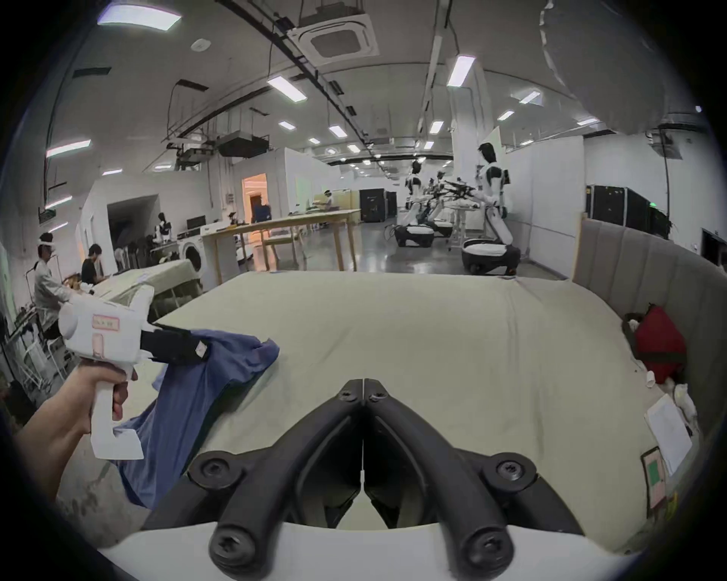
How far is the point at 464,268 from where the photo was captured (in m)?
2.51

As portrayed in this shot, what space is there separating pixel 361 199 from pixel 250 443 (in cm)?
823.8

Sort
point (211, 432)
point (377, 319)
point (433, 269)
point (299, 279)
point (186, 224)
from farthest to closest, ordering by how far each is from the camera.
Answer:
point (186, 224)
point (433, 269)
point (299, 279)
point (377, 319)
point (211, 432)

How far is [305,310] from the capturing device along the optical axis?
737 mm

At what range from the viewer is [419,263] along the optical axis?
2.85 metres

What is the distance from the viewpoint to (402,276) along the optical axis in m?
1.01

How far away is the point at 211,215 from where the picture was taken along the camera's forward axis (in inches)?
243.13

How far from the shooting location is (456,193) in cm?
231.0

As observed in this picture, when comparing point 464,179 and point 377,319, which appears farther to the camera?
point 464,179

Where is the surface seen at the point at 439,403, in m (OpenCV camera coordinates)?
(0.139, 0.208, 0.346)

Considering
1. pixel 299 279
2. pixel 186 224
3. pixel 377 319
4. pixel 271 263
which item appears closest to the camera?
pixel 377 319

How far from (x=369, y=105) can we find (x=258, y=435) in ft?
30.01

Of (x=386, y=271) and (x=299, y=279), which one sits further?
(x=386, y=271)

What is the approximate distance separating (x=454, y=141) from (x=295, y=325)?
20.540 feet

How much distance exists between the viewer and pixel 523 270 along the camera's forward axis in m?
2.27

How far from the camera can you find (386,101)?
569.2cm

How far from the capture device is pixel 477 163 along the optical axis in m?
4.37

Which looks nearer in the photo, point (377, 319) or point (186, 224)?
point (377, 319)

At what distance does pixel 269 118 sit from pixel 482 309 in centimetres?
937.3

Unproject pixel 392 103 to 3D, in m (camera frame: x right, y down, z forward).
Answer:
(1.047, -6.726, 5.711)

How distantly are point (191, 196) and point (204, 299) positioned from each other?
7343 millimetres

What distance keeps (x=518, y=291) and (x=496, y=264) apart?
158.4cm

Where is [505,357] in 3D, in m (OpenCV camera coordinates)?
(0.342, 0.161, 0.429)
